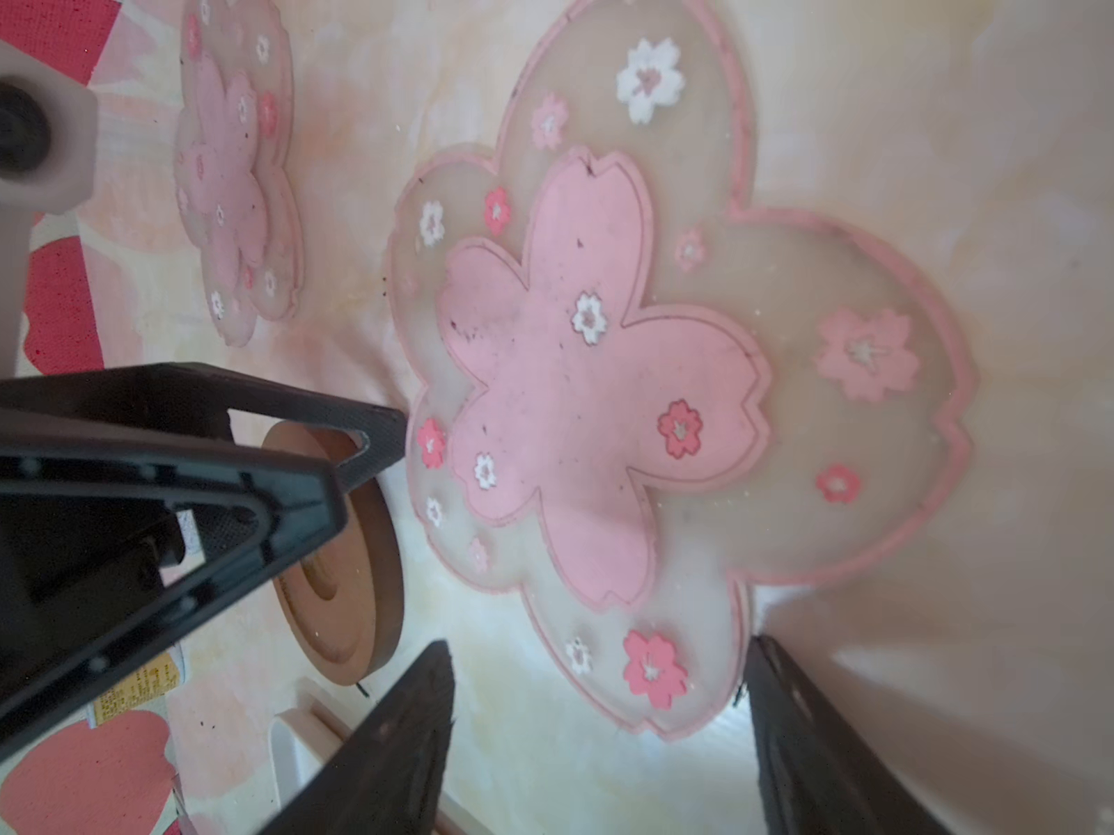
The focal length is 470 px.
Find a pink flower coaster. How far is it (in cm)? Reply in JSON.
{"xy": [692, 367], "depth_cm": 9.8}
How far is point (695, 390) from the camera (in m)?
0.098
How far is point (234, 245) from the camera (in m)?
0.233
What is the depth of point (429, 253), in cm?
14.4
